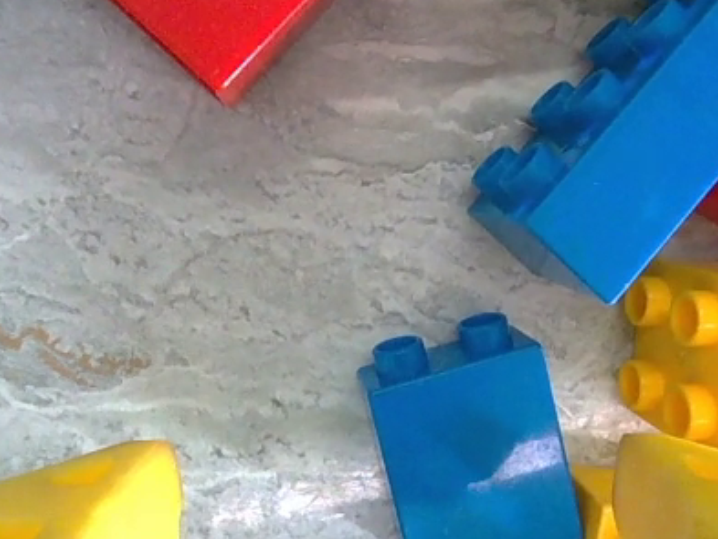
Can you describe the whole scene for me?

Several glossy plastic pieces in red, blue and yellow lie on a grey, stone-patterned surface. Some have round studs on them, and many are cut off by the edges of the view. Yellow gripper fingers show at the two bottom corners.

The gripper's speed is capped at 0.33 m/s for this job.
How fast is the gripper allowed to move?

0.33 m/s

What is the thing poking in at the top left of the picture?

A red block

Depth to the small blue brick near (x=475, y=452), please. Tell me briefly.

Depth: 12.6 centimeters.

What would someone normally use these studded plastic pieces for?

Building toy structures

